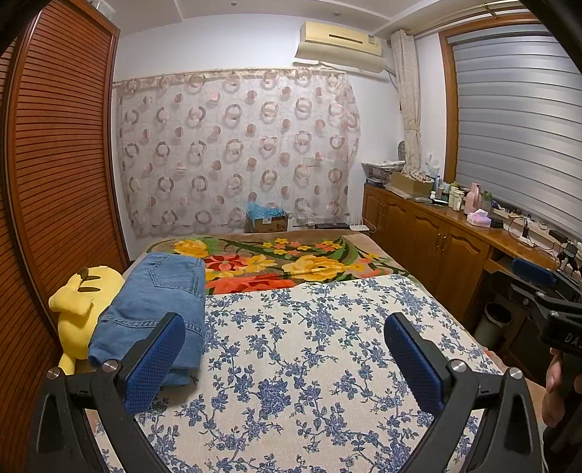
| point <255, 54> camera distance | 5.3 feet |
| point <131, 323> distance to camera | 0.8 feet |
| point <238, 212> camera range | 6.7 feet |
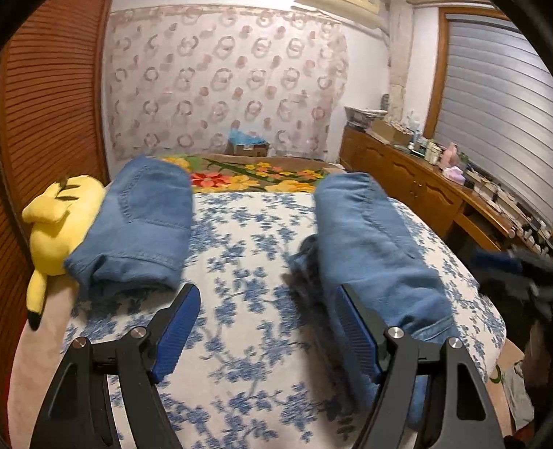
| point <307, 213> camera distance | 1.3 feet |
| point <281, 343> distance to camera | 0.6 feet |
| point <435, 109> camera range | 4.5 feet |
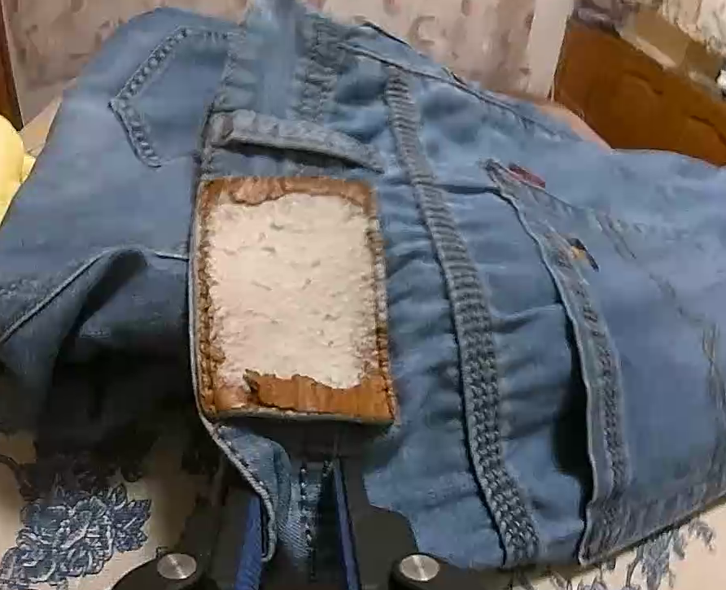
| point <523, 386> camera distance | 0.4 feet |
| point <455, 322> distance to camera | 0.4 feet |
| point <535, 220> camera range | 0.6 feet |
